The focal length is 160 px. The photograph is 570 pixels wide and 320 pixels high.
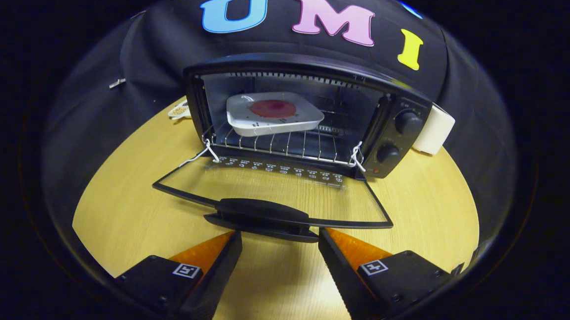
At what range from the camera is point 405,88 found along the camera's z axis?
0.475 feet

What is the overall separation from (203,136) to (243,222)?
178 millimetres

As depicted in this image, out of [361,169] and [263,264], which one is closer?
[263,264]

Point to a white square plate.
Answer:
(272, 123)

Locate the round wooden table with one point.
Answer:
[122, 203]

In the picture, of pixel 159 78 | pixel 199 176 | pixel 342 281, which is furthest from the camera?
pixel 159 78

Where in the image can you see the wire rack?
[282,147]

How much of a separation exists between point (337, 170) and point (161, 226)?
308 millimetres

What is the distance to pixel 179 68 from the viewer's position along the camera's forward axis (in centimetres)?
51.4

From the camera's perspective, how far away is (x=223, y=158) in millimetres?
289

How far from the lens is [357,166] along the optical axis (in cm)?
24.8

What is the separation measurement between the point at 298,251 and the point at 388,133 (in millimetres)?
222

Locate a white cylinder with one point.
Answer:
(436, 129)

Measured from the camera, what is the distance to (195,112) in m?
0.218

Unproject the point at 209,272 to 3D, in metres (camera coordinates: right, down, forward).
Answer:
(-0.045, 0.076, 0.065)

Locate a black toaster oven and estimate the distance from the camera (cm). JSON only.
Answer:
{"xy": [395, 105], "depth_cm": 16.1}

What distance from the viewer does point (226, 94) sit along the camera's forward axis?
10.44 inches

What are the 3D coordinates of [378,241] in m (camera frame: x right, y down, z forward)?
(0.143, 0.140, 0.186)

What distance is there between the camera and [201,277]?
0.057m

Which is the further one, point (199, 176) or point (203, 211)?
point (199, 176)

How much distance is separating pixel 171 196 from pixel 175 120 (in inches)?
12.63

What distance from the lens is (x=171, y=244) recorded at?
163 millimetres
